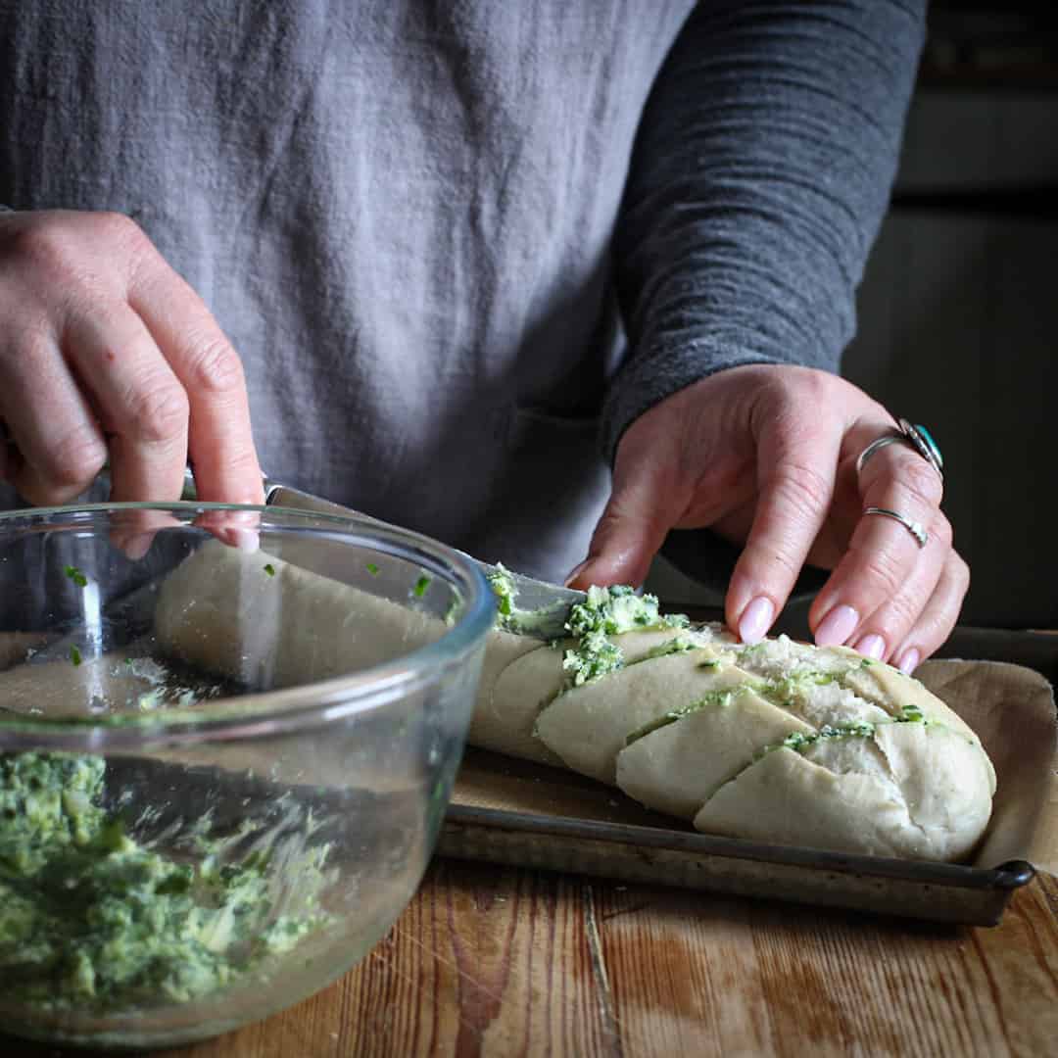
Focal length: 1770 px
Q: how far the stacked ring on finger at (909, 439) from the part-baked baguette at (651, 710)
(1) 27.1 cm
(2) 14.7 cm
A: 2
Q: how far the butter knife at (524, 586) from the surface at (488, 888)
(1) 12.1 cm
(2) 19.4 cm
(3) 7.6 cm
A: 1
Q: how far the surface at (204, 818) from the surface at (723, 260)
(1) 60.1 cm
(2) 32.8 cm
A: 2
